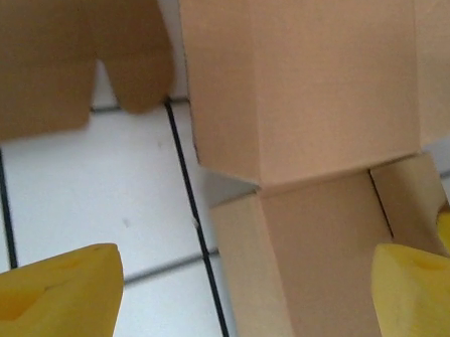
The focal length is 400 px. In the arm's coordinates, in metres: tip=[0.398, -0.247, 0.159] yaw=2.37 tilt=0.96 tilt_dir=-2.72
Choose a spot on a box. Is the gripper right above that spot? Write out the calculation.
Box: at (312, 75)
Where the gripper would land: (118, 275)
Offset right in the picture ≈ 0.074 m
Offset up in the picture ≈ 0.099 m
Picture right, in the arm's axes = (cos(yaw), sin(yaw)) = (cos(2.37), sin(2.37)) = (-0.717, 0.697)
Picture up, in the arm's axes = (-sin(yaw), cos(yaw)) = (-0.697, -0.717)
Move = offset right × picture right + offset up × picture up = 0.074 × (-0.717, 0.697) + 0.099 × (-0.697, -0.717) = (-0.122, -0.019) m
Target = tip + move = (0.398, -0.247) + (-0.122, -0.019) = (0.276, -0.266) m
Length of the move = √((-0.122)² + (-0.019)²) = 0.123 m
Lined up (within 0.02 m)? 0.123 ≥ 0.02, so no
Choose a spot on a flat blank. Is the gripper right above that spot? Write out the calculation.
Flat blank: at (10, 5)
Where the gripper would land: (118, 275)
Offset right in the picture ≈ -0.082 m
Offset up in the picture ≈ 0.148 m
Picture right, in the arm's axes = (cos(yaw), sin(yaw)) = (cos(2.37), sin(2.37)) = (-0.717, 0.697)
Picture up, in the arm's axes = (-sin(yaw), cos(yaw)) = (-0.697, -0.717)
Move = offset right × picture right + offset up × picture up = -0.082 × (-0.717, 0.697) + 0.148 × (-0.697, -0.717) = (-0.044, -0.163) m
Target = tip + move = (0.398, -0.247) + (-0.044, -0.163) = (0.354, -0.410) m
Length of the move = √((-0.044)² + (-0.163)²) = 0.169 m
Lined up (within 0.02 m)? 0.169 ≥ 0.02, so no
